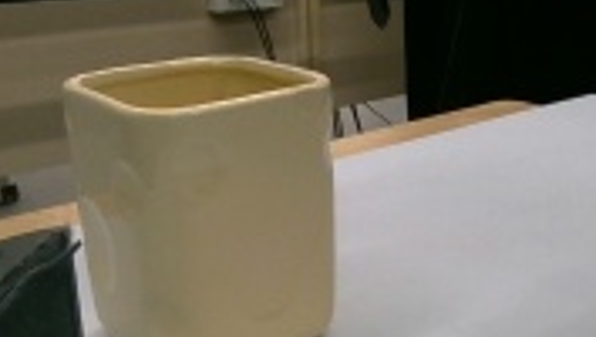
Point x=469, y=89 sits 1.5 m from the camera.
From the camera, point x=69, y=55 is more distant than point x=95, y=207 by 1.2 m.
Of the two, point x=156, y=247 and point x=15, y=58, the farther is point x=15, y=58.
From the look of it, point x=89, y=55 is 1.5 m from the camera.
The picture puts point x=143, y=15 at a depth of 1.5 m.
